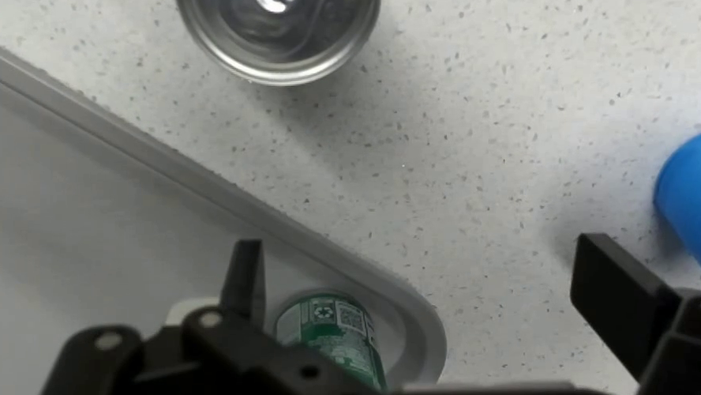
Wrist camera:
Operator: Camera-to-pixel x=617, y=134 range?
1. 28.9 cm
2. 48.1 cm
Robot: 1
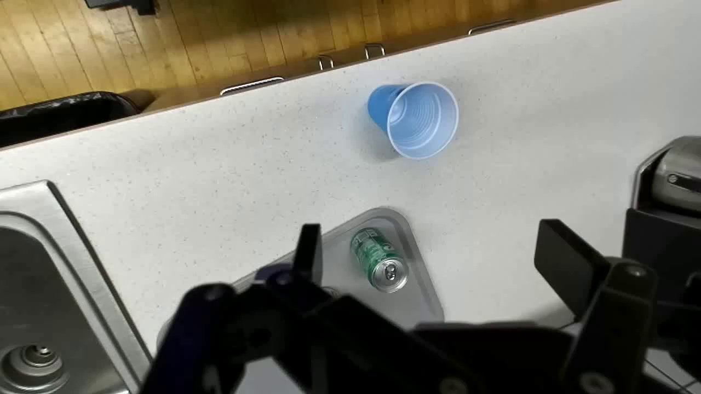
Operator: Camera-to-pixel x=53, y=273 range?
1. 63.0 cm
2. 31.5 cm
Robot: 1
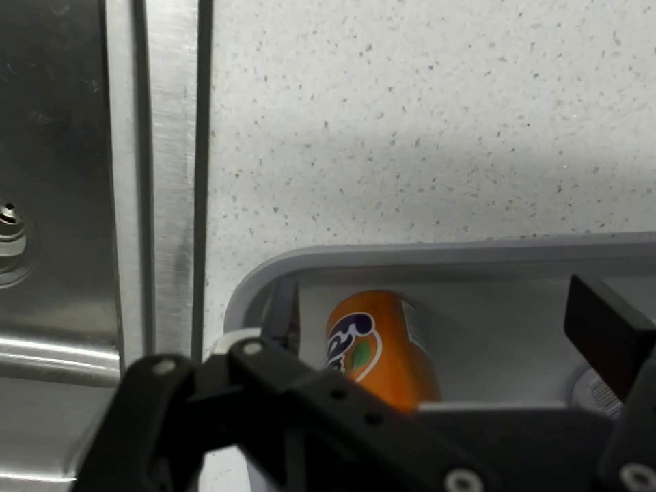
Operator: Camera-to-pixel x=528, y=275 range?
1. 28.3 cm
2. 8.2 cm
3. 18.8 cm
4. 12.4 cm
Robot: 1
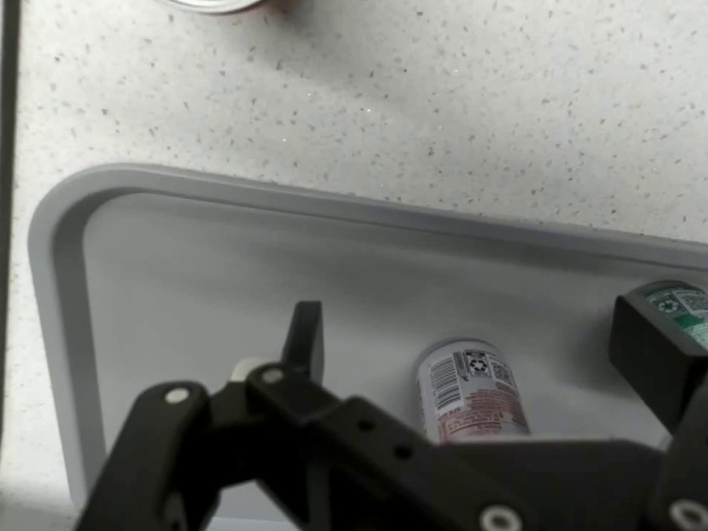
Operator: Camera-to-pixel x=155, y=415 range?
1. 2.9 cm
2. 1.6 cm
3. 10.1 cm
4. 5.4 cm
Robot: 3
